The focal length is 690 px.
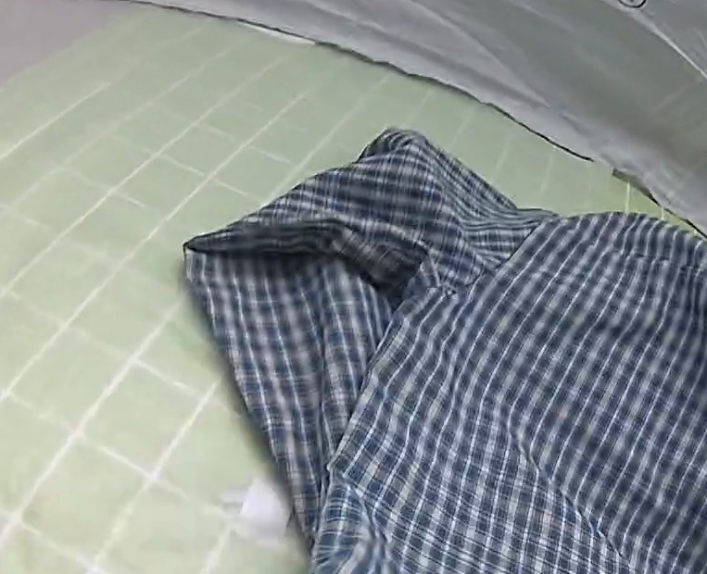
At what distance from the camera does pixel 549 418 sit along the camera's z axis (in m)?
0.312

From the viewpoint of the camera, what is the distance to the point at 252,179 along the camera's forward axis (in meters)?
0.420

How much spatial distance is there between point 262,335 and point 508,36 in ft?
1.284

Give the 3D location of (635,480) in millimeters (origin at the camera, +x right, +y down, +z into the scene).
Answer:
(134, 87, 298)

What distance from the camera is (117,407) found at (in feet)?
0.930

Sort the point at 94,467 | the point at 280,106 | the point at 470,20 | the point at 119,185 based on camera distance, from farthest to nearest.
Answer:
1. the point at 470,20
2. the point at 280,106
3. the point at 119,185
4. the point at 94,467

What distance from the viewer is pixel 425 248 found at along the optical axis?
34.0 cm

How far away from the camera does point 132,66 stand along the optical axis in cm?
47.8

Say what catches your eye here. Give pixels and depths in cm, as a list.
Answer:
- small white scrap [259, 507]: 27.2 cm

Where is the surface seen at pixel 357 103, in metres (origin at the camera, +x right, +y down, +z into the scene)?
(0.003, -0.144, 0.525)

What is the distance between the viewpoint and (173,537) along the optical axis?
0.251 m

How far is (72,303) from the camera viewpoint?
0.315m

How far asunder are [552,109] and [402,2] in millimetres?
162

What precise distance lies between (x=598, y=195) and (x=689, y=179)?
0.116m

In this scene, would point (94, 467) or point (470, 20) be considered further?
point (470, 20)

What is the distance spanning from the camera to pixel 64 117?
415 millimetres

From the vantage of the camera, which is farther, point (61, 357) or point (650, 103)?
point (650, 103)

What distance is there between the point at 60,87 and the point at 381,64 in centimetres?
27.3
